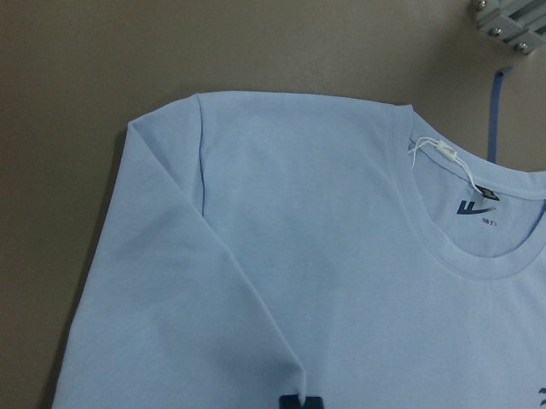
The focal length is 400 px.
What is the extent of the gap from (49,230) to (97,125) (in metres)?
0.060

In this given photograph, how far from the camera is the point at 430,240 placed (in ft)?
0.954

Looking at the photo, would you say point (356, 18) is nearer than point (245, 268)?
No

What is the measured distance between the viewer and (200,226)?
0.226 metres

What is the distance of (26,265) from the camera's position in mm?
191

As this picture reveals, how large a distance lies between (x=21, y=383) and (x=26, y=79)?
0.149 m

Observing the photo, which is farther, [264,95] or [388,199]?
[388,199]

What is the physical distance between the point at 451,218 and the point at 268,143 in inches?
6.17

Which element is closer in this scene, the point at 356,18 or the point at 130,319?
the point at 130,319

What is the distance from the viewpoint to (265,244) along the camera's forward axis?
24.0 cm

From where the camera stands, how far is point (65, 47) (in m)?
0.212

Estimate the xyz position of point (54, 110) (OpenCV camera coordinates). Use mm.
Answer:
(-114, -50, 206)

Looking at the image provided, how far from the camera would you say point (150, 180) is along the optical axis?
8.60 inches

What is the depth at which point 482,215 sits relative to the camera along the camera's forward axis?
1.036ft

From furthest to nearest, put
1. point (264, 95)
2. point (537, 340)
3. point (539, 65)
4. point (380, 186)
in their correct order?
point (539, 65) → point (537, 340) → point (380, 186) → point (264, 95)

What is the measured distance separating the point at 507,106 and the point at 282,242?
9.86 inches

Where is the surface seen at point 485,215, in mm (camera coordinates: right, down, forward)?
(170, 7, 317)

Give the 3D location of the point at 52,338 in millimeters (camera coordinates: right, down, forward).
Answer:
(-106, 64, 190)

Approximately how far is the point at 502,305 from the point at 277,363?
20.4 centimetres

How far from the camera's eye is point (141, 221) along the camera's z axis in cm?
21.3

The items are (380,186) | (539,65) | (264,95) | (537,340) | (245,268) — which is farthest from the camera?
(539,65)

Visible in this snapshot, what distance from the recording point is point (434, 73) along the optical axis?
12.54 inches

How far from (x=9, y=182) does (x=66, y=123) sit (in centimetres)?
4.0
